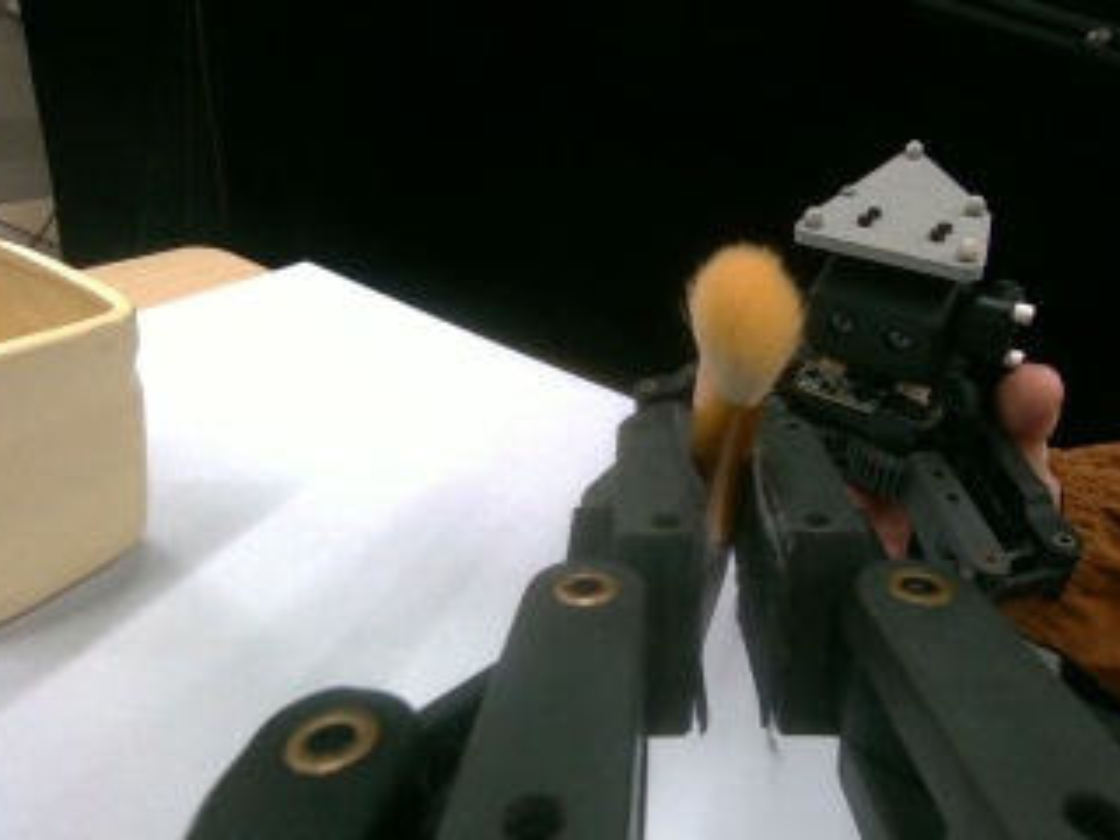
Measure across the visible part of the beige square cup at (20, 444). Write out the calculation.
True size ≈ 13.3 cm
Edges: (20, 246), (20, 614)
Size in the image = 614 - 246 = 368 px
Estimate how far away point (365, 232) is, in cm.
111.0
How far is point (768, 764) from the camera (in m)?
0.308
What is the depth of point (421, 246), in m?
1.080
